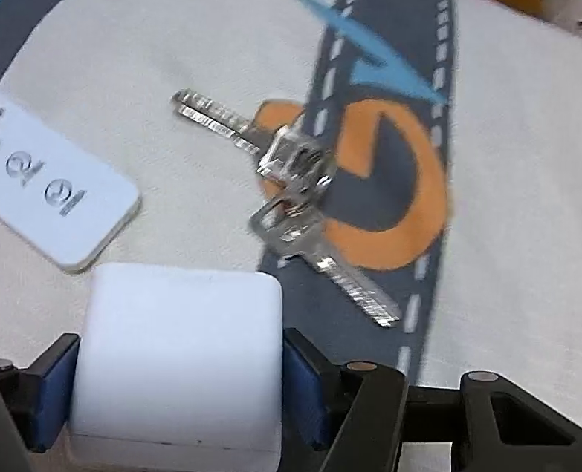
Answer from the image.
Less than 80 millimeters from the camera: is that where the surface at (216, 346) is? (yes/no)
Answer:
No.
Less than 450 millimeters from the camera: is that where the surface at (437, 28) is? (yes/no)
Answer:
Yes.
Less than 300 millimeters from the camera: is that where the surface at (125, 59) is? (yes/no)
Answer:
Yes.
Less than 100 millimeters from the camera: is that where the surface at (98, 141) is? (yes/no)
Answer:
No.
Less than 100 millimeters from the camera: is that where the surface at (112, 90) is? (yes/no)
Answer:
No.
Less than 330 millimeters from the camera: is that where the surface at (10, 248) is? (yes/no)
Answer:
Yes.
